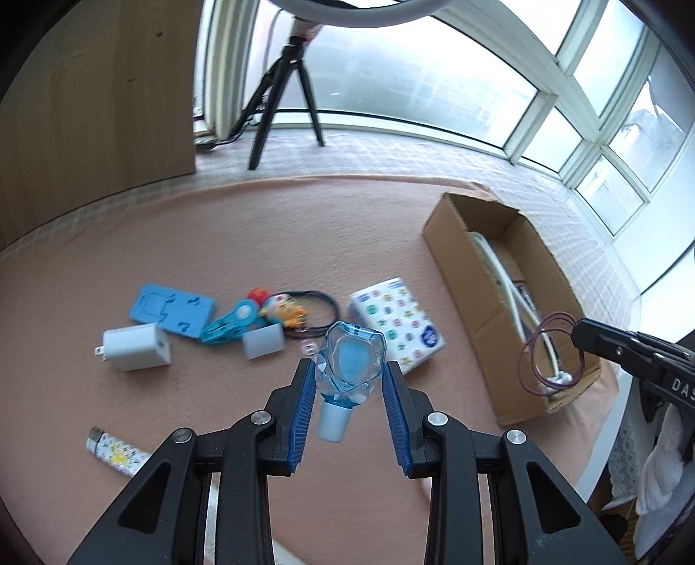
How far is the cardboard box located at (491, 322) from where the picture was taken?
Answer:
About 20.7 cm.
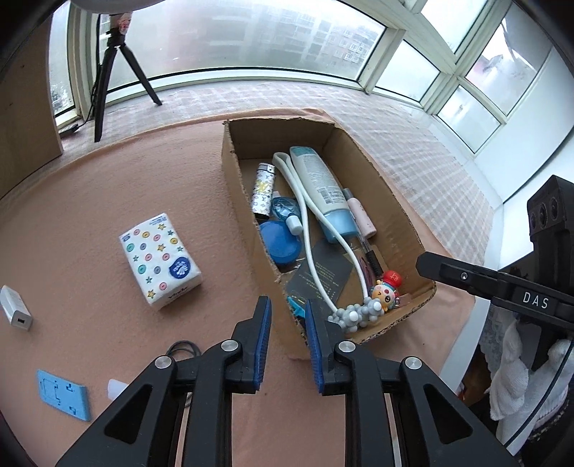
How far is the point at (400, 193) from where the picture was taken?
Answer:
About 34.8 cm.
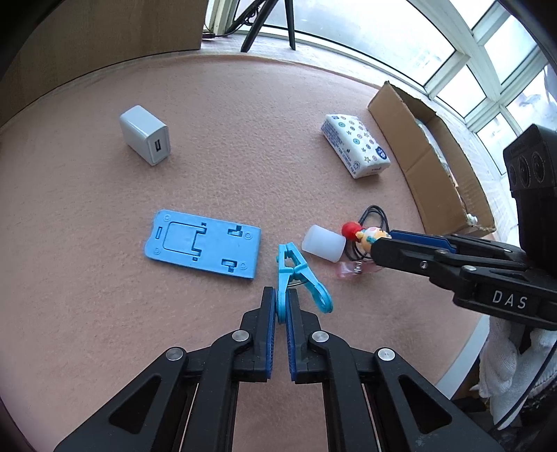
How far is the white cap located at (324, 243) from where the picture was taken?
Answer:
About 15.0 cm.
